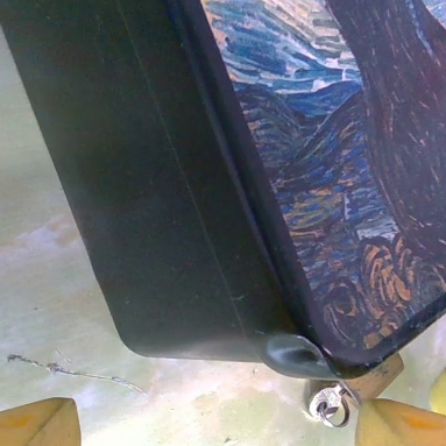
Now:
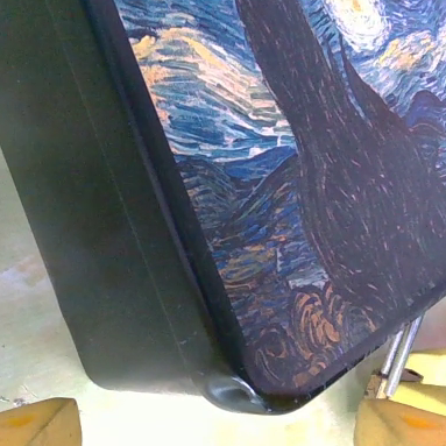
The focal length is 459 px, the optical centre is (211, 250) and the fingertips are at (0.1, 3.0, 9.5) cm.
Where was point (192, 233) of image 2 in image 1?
[254, 171]
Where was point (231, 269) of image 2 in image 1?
[296, 214]
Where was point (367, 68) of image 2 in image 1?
[435, 0]
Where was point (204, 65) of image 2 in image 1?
out of view
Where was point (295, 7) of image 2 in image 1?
out of view
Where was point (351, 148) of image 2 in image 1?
[419, 88]
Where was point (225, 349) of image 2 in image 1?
[289, 304]
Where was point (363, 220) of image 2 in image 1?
[433, 169]
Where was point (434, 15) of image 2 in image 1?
out of view
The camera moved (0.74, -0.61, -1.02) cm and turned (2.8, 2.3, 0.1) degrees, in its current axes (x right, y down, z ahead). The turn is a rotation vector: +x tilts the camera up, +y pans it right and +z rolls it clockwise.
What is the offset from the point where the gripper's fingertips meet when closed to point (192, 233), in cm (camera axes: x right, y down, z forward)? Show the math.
In image 1: (254, 171)
Lens distortion: small
With the camera's turn undone = (254, 171) rotated by (-2.8, -2.3, -0.1) degrees = (235, 194)
Parallax in x = 235 - 192 = 43 px
Pixels from centre = 235 - 211 = 24 px
Depth = (focal length × move right - pixels from centre × move ahead) / parallax = (459 × 0.74 - 24 × (-1.02)) / 43 = (339.66 - (-24.48)) / 43 = 364.14 / 43 = 8.5 cm
Right of the camera = (x - centre x) × depth / focal length = (192 - 211) × 8.5 / 459 = -0.4 cm
Down from the camera = (y - centre y) × depth / focal length = (233 - 250) × 8.5 / 459 = -0.3 cm
Offset = (right, down, depth) - fingertips = (-0.4, -0.3, 8.5) - (0.1, 3.0, 9.5) = (-0.5, -3.3, -1.0) cm
Is that point where the fingertips would close? no
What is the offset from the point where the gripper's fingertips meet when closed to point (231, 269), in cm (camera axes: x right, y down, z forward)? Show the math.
In image 1: (296, 214)
Lens distortion: small
With the camera's turn undone = (296, 214) rotated by (-2.8, -2.3, -0.1) degrees = (277, 237)
Parallax in x = 277 - 231 = 46 px
Pixels from centre = 277 - 211 = 66 px
Depth = (focal length × move right - pixels from centre × move ahead) / parallax = (459 × 0.74 - 66 × (-1.02)) / 46 = (339.66 - (-67.32)) / 46 = 406.98 / 46 = 8.8 cm
Right of the camera = (x - centre x) × depth / focal length = (231 - 211) × 8.8 / 459 = 0.4 cm
Down from the camera = (y - centre y) × depth / focal length = (269 - 250) × 8.8 / 459 = 0.4 cm
Offset = (right, down, depth) - fingertips = (0.4, 0.4, 8.8) - (0.1, 3.0, 9.5) = (0.3, -2.6, -0.7) cm
Is that point where the fingertips would close? no
